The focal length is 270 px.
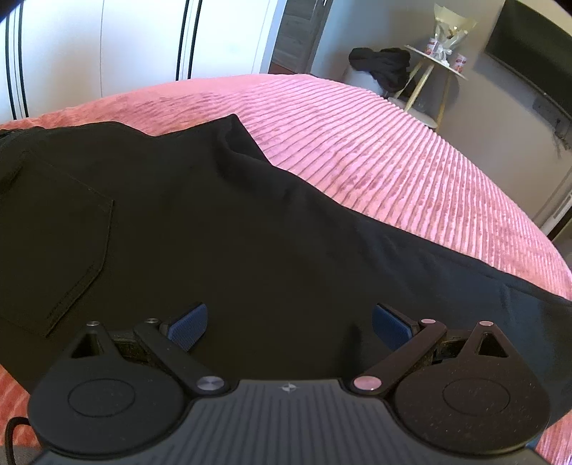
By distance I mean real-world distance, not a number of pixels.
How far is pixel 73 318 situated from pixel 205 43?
51.32 inches

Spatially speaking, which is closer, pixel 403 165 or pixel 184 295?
pixel 184 295

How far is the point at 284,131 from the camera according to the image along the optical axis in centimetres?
35.8

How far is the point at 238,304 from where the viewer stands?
6.25 inches

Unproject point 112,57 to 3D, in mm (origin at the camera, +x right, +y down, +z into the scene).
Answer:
(-729, -748, 711)

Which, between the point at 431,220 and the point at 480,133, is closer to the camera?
the point at 431,220

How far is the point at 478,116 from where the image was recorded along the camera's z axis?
137.4cm

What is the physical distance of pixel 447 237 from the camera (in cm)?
29.2

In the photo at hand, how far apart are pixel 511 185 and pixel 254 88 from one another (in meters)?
1.892

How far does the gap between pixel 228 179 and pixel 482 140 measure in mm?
1994

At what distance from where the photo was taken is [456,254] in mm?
225

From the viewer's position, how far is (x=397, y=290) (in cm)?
19.0

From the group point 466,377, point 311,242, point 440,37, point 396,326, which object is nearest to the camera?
point 466,377

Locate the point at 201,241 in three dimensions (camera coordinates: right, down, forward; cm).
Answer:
(-5.9, 0.2, 17.2)

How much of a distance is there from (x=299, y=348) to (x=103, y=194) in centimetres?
20.0

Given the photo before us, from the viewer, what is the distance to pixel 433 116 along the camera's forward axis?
161.5 cm

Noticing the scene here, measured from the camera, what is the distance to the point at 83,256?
0.493ft

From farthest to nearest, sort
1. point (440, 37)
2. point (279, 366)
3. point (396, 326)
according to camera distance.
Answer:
point (440, 37), point (279, 366), point (396, 326)

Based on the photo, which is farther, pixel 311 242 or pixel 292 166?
pixel 292 166

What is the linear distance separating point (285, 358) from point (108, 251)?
0.143m

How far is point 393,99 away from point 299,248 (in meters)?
1.858

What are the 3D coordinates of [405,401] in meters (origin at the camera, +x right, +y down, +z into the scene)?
(0.028, 0.038, 0.049)

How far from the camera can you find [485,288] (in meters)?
0.213
